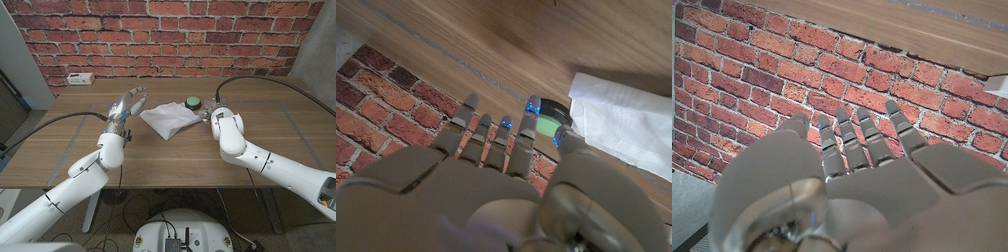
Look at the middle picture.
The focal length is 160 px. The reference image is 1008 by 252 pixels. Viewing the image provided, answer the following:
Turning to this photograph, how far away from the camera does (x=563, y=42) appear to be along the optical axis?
17.4cm

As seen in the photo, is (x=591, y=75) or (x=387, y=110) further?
(x=387, y=110)

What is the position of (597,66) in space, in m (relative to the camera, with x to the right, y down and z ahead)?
(0.105, -0.062, 0.175)

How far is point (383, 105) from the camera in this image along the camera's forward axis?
514mm

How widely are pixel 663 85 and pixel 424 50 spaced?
416 mm

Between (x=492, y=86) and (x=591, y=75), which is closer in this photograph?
(x=591, y=75)

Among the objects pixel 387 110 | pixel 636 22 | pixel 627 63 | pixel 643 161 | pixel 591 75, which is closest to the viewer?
pixel 636 22

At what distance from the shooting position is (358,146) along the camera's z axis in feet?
1.57

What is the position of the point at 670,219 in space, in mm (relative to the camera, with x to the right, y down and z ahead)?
(534, 278, 486)

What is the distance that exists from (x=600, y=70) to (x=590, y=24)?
52mm

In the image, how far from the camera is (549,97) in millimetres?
269

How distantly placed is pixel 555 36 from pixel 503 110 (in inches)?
10.43

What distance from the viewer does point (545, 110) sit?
0.28m

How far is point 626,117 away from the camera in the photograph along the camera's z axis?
0.667 feet

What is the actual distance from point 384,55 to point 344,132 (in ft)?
0.87

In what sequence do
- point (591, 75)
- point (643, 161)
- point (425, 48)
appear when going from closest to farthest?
1. point (591, 75)
2. point (643, 161)
3. point (425, 48)

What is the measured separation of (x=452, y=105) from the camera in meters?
0.56

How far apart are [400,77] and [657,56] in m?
0.65

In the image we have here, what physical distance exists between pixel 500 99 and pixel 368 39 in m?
0.47

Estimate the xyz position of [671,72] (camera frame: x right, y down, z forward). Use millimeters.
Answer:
(154, -45, 143)

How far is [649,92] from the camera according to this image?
6.71 inches

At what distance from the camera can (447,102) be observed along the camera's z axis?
55.8cm
